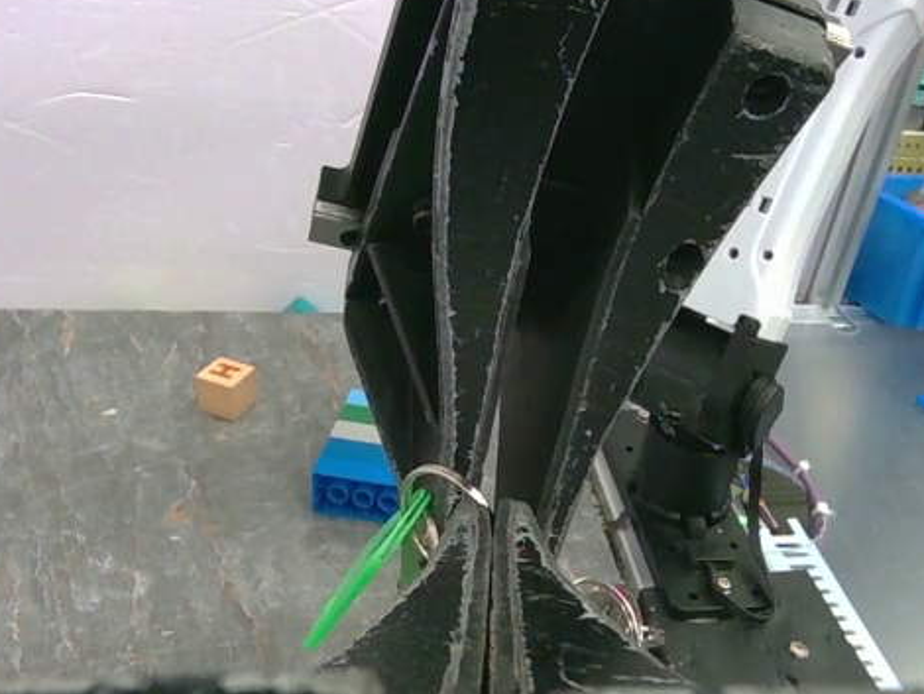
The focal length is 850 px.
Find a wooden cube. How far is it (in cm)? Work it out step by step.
Pixel: (229, 382)
Endpoints: (195, 377), (257, 398)
Apparent size = √((257 − 195)² + (398 − 377)²) = 65 px
True size ≈ 4.4 cm
Distance from the camera = focal length × true size ÷ apparent size = 850 × 4.4 ÷ 65 = 57.5 cm
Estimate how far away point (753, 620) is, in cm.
49.0
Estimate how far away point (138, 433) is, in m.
0.58
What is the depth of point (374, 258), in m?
0.18
